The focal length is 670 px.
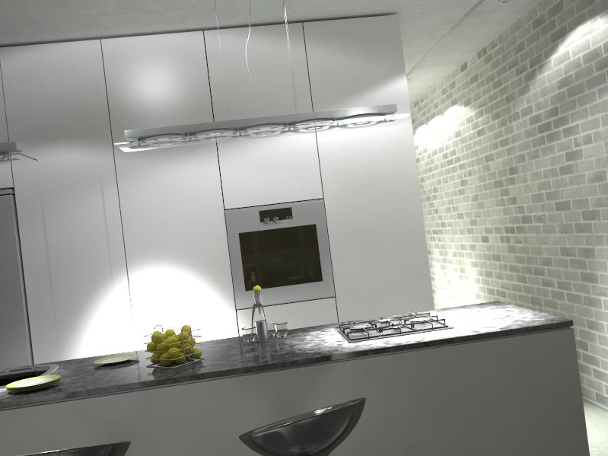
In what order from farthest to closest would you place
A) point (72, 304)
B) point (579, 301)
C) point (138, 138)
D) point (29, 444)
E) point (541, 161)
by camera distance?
point (541, 161)
point (579, 301)
point (72, 304)
point (138, 138)
point (29, 444)

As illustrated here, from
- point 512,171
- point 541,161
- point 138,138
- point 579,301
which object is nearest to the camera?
point 138,138

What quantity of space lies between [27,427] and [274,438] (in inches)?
45.9

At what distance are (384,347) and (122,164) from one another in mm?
2567

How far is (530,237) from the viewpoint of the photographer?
223 inches

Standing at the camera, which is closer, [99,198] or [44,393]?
[44,393]

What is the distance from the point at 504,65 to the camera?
5763 millimetres

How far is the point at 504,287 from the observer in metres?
6.40

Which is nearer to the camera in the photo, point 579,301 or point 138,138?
point 138,138

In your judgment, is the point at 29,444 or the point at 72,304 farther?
the point at 72,304

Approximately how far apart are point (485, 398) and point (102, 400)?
1.60m

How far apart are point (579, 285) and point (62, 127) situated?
3834 mm

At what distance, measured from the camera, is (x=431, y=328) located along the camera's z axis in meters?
3.11

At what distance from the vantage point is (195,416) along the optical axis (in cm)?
280

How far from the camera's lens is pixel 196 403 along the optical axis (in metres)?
2.80

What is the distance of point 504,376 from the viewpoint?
2.91 meters

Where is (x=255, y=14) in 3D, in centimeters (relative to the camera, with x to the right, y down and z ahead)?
(-33, -144, 455)

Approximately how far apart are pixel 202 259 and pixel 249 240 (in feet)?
1.17

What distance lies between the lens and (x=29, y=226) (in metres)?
4.59

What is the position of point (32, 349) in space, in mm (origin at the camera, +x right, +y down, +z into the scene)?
(-1829, 819, 4619)

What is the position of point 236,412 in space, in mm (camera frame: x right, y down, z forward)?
(-279, 763, 2811)

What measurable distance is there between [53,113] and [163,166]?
0.82 meters

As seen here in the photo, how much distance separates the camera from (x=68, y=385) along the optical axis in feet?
9.50
